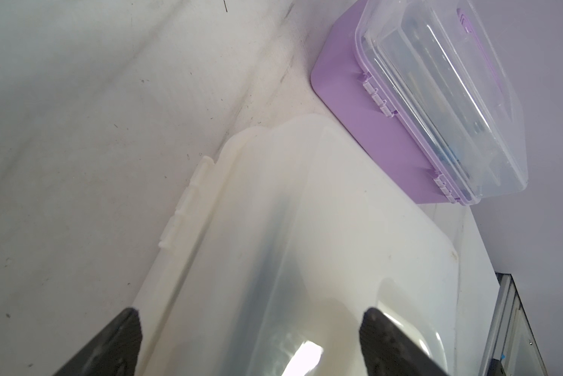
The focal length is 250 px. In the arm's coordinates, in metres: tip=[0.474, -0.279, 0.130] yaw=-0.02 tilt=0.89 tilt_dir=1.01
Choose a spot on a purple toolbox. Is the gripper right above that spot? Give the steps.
Purple toolbox: pixel (341, 104)
Spot straight below the gripper: (221, 308)
Error right in the picture ≈ 0.171 m
Error up in the picture ≈ 0.178 m
Picture right, in the arm's axes = (cos(yaw), sin(yaw)) = (cos(-0.02), sin(-0.02)) = (1.000, -0.020)
Picture up, in the arm's axes = (-sin(yaw), cos(yaw)) = (0.020, 1.000)
Move = error right · picture right + error up · picture up = 0.171 · (1.000, -0.020) + 0.178 · (0.020, 1.000) = (0.175, 0.175) m
New position = tip + move = (0.474, -0.279) + (0.175, 0.175) = (0.649, -0.104) m
Distance to move = √(0.175² + 0.175²) = 0.247 m
Lined up (within 0.02 m)? 0.247 ≥ 0.02, so no
